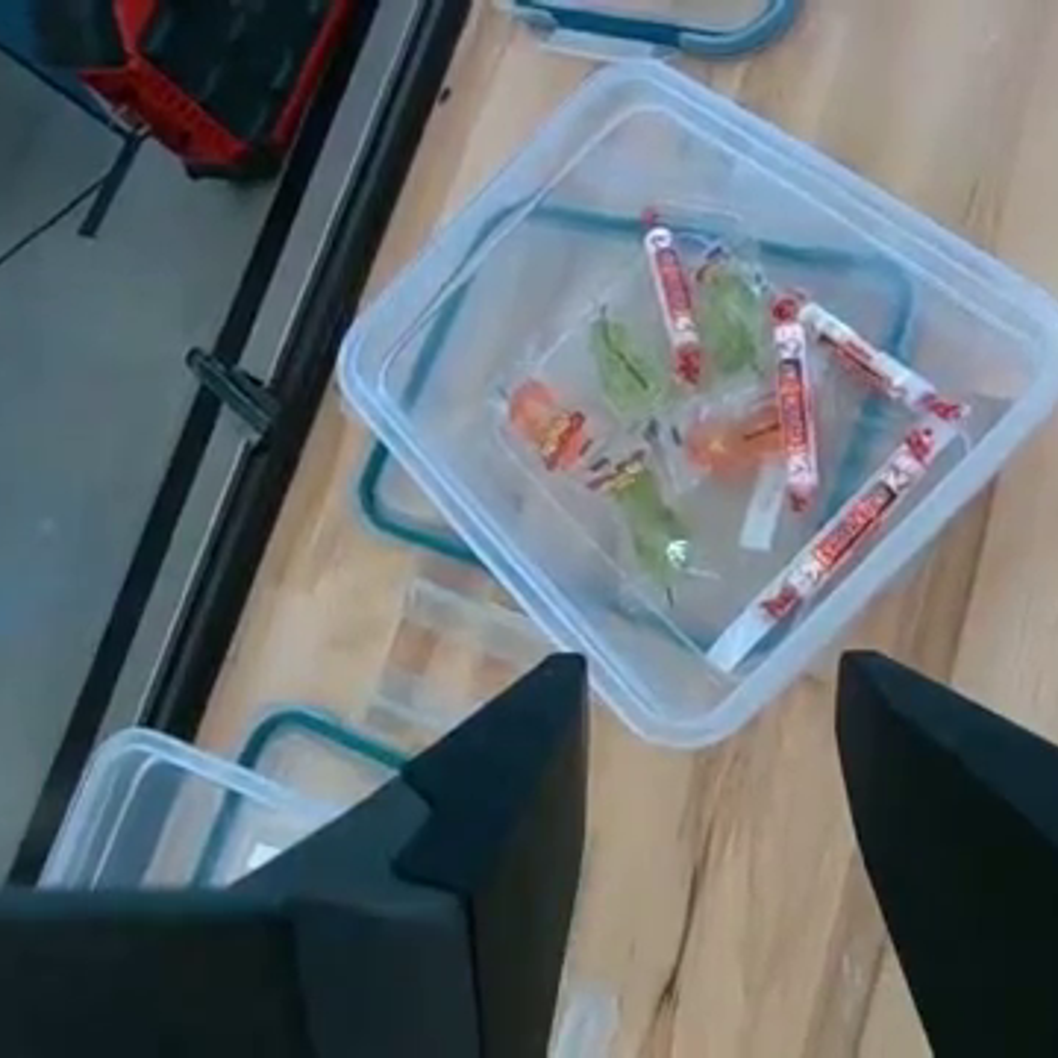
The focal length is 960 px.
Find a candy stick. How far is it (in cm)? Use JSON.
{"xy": [827, 553], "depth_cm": 33.7}
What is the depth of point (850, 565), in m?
0.34
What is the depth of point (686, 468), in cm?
37.4
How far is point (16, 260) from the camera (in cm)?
198.4
